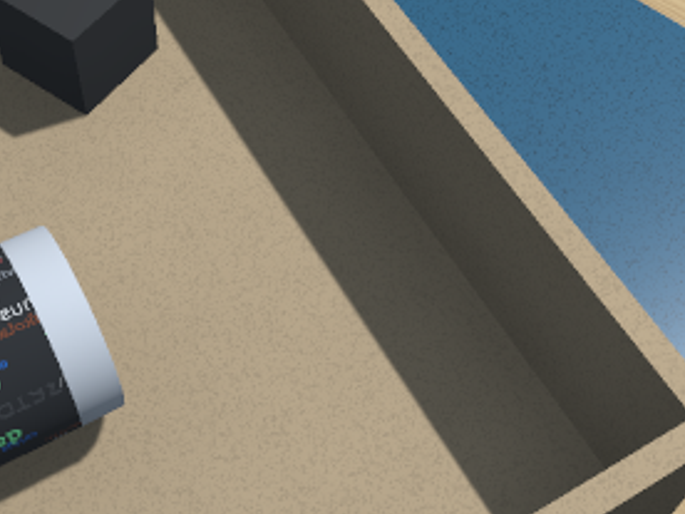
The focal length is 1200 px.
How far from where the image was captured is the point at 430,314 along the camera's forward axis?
44.7 cm

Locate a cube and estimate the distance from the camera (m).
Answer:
(73, 18), 0.453 m

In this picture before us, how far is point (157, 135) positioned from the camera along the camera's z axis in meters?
0.48

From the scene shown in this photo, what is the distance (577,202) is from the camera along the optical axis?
1.573 feet

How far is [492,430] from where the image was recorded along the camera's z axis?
0.42m

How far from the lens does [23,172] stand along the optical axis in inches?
18.48
